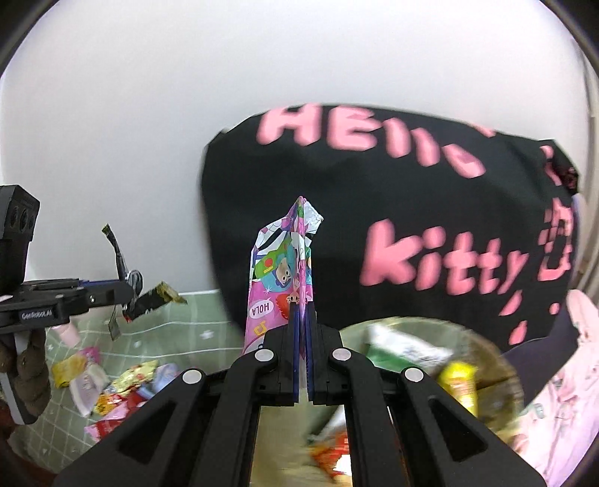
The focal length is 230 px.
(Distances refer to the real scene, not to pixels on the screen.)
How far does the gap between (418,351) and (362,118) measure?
24.6cm

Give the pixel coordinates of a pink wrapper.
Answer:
(279, 270)

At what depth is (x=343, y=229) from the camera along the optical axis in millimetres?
214

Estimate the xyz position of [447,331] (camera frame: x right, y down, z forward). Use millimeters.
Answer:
(151, 81, 189)

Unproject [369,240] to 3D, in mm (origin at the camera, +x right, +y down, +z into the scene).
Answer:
(67, -10, 212)

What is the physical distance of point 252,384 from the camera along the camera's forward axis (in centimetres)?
6.3

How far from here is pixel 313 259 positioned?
0.221 m

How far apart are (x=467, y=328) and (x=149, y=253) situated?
1.665 ft

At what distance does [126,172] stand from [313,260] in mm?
284

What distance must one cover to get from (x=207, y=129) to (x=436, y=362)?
359mm

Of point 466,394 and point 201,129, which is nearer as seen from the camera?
point 466,394

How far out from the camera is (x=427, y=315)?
0.753 feet

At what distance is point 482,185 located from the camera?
8.14 inches

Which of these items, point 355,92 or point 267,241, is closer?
point 267,241

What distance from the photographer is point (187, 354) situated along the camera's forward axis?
0.271 metres

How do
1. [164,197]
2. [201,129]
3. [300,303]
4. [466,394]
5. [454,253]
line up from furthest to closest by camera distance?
[164,197], [201,129], [454,253], [466,394], [300,303]

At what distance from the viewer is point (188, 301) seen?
0.318 metres

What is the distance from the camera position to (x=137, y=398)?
230mm
